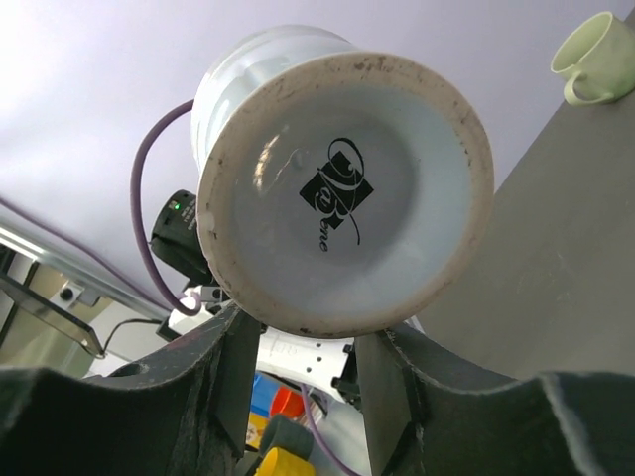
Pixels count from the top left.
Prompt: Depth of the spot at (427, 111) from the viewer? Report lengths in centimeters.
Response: 8.3 cm

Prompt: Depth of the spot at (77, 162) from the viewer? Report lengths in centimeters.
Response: 72.0 cm

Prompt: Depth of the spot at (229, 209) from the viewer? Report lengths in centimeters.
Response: 8.5 cm

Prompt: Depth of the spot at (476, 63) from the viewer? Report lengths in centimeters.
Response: 66.5 cm

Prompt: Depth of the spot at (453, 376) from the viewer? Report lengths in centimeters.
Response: 7.0 cm

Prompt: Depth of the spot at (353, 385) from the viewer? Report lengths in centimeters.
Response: 46.6 cm

